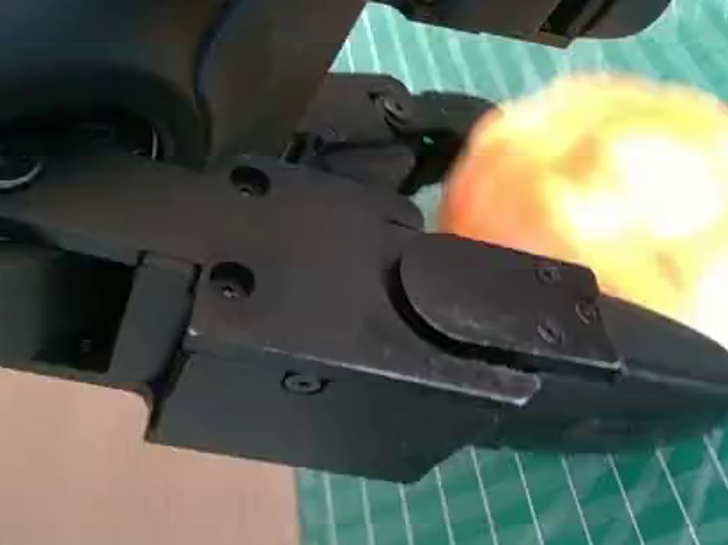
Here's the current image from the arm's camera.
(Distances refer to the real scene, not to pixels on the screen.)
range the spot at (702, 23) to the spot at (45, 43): 18 centimeters
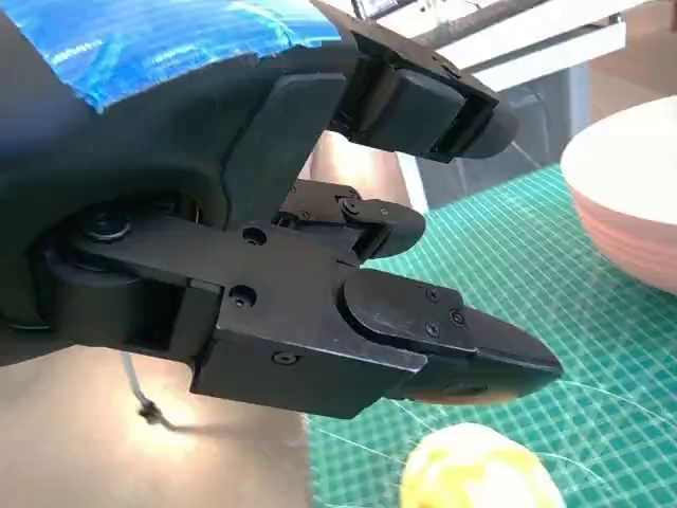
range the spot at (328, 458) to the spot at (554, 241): 27 centimeters
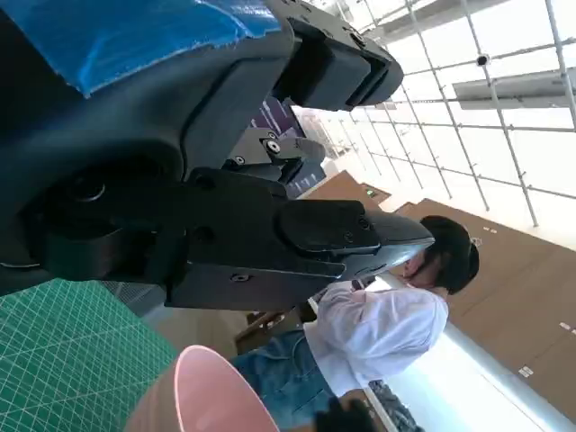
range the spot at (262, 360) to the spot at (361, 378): 27 centimeters
